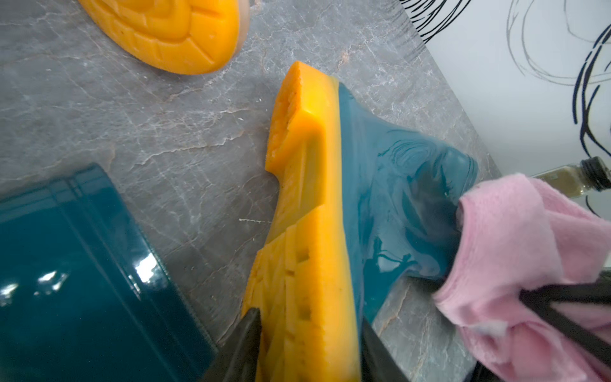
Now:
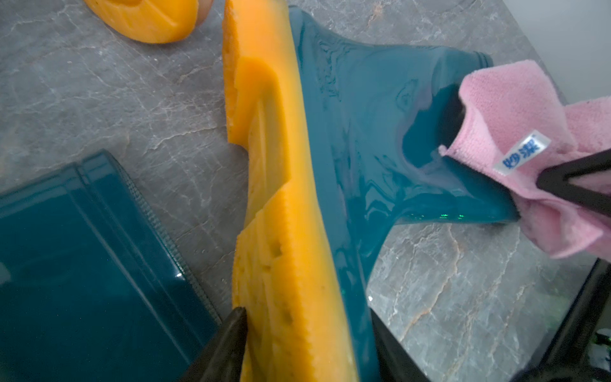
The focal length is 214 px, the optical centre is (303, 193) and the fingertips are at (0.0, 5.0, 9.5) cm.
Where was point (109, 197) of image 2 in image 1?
[104, 210]
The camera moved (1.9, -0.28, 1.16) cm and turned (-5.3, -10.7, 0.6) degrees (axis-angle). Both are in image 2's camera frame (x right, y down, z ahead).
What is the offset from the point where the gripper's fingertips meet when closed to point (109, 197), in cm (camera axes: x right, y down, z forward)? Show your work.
Match in image 1: (104, 210)
Lens distortion: small
With the camera's turn undone = (104, 210) rotated by (5.3, 10.7, -0.6) degrees = (169, 191)
Disparity in x = 169 − 109 = 60 px
Pixels from centre = 169 − 303 = -134 px
Depth = (focal length × move right − pixels from centre × move ahead) / disparity = (214 × 1.9 − (-134) × 1.16) / 60 = (406.6 − (-155.44)) / 60 = 562.04 / 60 = 9.4 cm
Right of the camera = (x − centre x) × depth / focal length = (109 − 303) × 9.4 / 214 = -8.5 cm
Down from the camera = (y − centre y) × depth / focal length = (197 − 193) × 9.4 / 214 = 0.2 cm
Offset = (right, down, depth) − fingertips = (-8.5, 0.2, 9.4) − (0.0, 5.0, 9.5) = (-8.5, -4.8, -0.1) cm
If I closed now, would that point be between the fingertips? no
